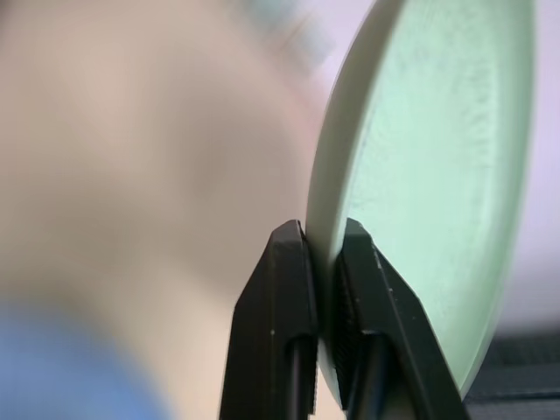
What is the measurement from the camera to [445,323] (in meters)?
0.181

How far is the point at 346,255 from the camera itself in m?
0.072

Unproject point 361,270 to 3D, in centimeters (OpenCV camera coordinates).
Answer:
(1.7, 1.2, 6.9)

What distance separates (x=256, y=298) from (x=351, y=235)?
0.026 m

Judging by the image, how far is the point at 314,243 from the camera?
0.076 metres

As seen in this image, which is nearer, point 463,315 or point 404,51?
point 404,51

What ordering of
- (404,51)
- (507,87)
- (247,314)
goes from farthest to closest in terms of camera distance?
(507,87) → (404,51) → (247,314)

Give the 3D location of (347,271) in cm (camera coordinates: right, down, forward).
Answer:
(1.4, 1.2, 6.9)

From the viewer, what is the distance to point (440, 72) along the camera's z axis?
13.7 cm

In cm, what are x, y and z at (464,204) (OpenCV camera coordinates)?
(10.1, -0.3, 18.3)

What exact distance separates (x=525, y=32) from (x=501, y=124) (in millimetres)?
45

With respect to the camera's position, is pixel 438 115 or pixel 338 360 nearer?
pixel 338 360

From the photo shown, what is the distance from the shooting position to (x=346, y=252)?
0.237 ft

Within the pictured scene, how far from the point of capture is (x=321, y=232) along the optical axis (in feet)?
0.245

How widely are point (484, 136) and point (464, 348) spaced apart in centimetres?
11.6

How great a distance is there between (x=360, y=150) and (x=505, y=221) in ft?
0.616

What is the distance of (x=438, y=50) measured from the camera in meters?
0.131

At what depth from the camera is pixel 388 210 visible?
5.28 inches

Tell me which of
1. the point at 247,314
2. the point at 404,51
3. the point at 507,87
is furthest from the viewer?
the point at 507,87

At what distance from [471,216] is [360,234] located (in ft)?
0.477

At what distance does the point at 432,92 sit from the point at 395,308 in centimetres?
10.6

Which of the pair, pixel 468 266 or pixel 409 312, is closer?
pixel 409 312

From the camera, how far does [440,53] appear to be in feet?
0.437
